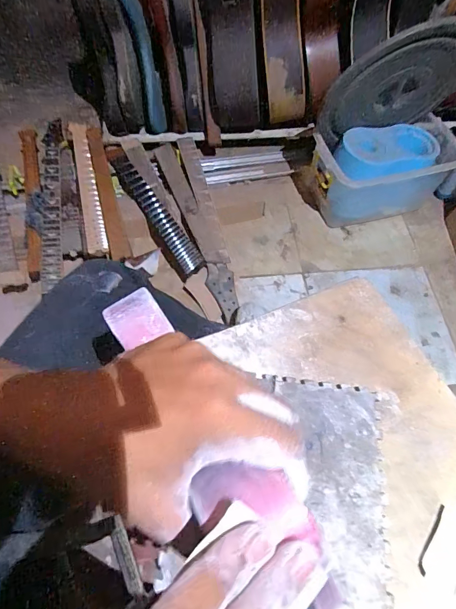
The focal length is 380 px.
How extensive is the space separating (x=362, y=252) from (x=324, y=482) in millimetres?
874

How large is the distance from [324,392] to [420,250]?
86.1cm

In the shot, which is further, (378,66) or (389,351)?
(378,66)

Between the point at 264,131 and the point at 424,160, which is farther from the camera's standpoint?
the point at 264,131

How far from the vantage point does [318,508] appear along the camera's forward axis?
0.530 meters

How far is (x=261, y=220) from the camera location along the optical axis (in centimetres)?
127.5

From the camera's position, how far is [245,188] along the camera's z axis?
1278 mm

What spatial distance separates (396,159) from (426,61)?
264mm

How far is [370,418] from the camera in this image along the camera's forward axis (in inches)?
23.15

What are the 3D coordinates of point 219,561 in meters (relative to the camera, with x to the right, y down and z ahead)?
(-0.003, 0.101, 0.147)

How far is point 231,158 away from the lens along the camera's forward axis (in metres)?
1.370

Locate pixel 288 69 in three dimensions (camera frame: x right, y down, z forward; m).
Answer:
(0.188, -0.731, 1.180)

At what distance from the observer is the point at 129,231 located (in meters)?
1.234

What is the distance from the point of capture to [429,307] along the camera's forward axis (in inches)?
44.96

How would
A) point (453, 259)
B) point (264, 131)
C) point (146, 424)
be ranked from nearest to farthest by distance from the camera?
point (146, 424)
point (453, 259)
point (264, 131)

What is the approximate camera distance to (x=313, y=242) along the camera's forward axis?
1254 millimetres

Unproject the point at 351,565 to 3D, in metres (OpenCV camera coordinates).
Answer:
(0.166, 0.349, 0.501)

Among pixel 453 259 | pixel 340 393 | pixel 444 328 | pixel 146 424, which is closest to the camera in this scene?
pixel 146 424

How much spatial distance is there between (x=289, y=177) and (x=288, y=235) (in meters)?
0.256

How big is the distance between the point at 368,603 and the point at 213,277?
0.795 m

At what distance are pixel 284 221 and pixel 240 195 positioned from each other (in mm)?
172

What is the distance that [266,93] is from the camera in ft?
4.183

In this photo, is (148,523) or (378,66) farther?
(378,66)
